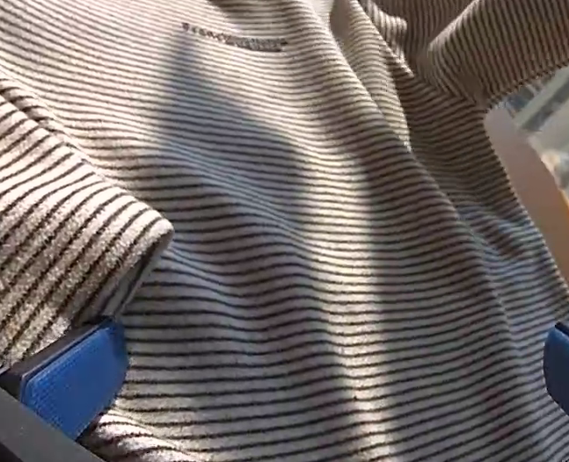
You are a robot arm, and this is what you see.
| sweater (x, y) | [120, 81] |
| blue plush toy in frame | no |
